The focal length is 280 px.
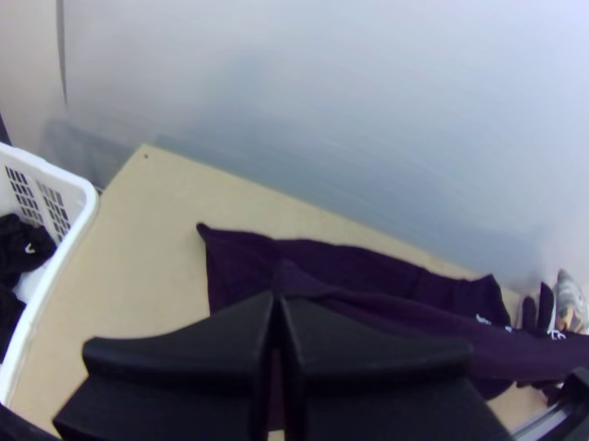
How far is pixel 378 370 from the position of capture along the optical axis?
0.038 m

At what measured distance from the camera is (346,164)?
0.551m

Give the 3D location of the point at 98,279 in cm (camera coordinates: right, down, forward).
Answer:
(-24.7, 7.5, 28.9)

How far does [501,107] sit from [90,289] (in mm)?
692

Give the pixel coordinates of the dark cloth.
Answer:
[410,327]

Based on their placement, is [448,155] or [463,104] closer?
[463,104]

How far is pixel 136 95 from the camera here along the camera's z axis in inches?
19.83

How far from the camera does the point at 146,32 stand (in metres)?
0.393

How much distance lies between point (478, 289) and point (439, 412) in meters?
0.591

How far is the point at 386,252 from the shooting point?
0.478 metres

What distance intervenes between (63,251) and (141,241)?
115 millimetres

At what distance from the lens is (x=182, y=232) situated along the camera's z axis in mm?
372

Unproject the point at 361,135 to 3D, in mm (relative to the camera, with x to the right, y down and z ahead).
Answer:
(124, -157, 496)

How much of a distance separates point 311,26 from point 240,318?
0.441 metres

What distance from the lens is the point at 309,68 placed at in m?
0.420

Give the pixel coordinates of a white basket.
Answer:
(58, 245)

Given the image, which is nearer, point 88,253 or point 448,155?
point 88,253

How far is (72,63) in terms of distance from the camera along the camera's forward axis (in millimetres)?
445

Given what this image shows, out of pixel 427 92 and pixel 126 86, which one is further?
pixel 126 86
